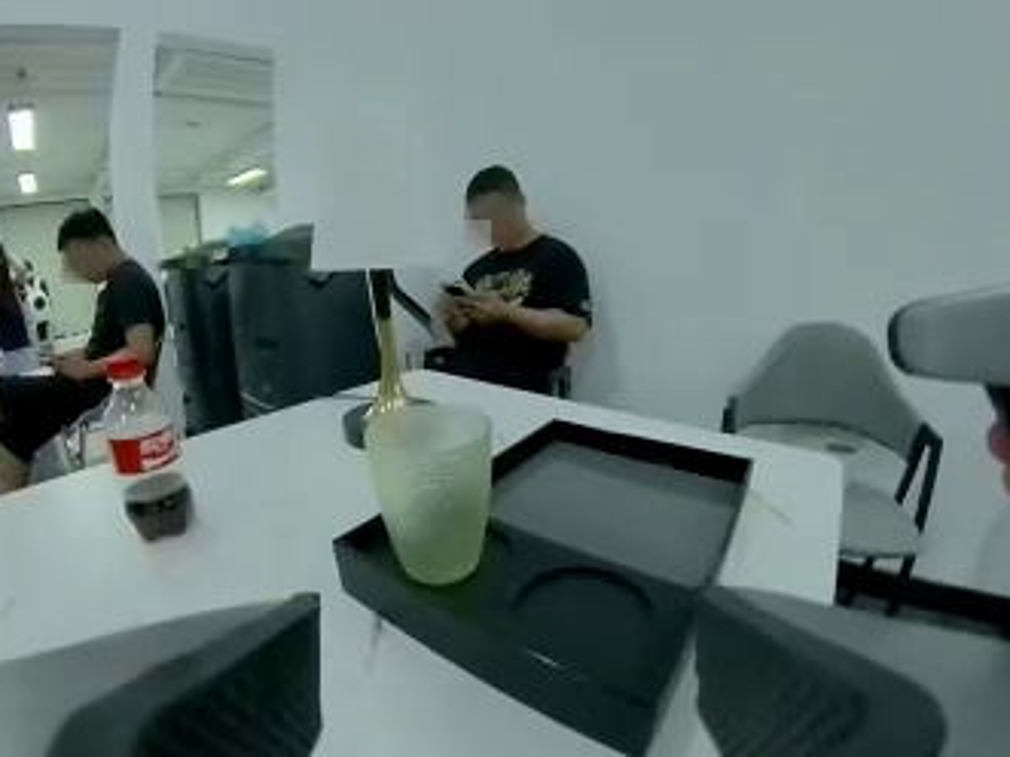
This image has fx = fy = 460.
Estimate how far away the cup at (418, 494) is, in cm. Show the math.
Real size ~ 6.6 cm
Endpoints: (376, 494), (486, 494)
Apparent size = 486 - 376 = 110 px
Depth = focal length * real size / apparent size = 460 * 6.6 / 110 = 27.6 cm
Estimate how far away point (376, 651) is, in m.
0.253
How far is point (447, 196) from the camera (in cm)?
180.2
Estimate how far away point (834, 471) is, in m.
0.437
